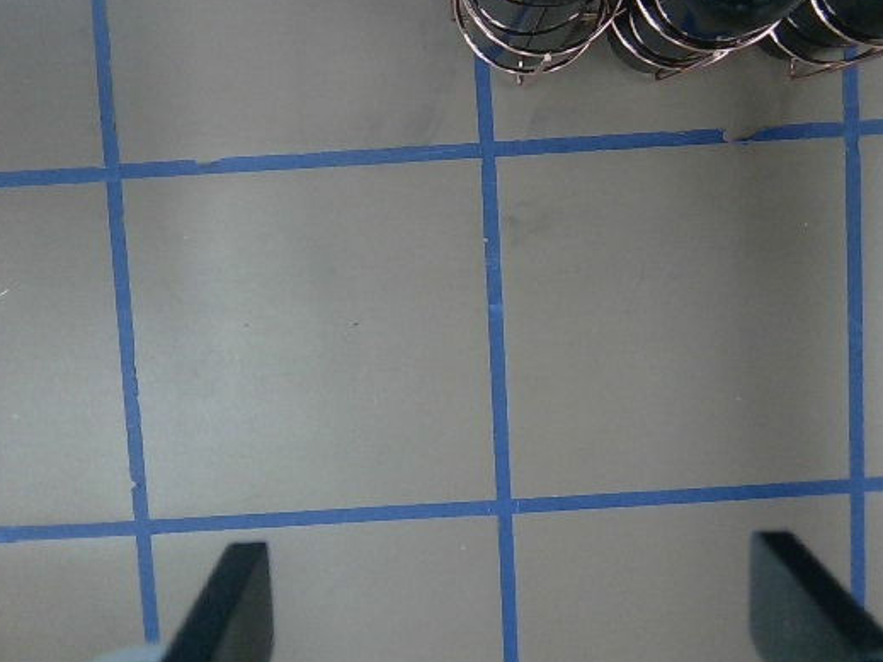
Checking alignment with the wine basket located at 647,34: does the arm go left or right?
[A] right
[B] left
[A] right
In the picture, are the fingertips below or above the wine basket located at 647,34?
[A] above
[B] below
[B] below
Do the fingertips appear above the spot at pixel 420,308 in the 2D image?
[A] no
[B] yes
[A] no
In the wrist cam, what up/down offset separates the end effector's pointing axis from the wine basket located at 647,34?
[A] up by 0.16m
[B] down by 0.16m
[A] up by 0.16m
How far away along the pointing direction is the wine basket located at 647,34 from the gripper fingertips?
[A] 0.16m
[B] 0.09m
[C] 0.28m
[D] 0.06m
[C] 0.28m
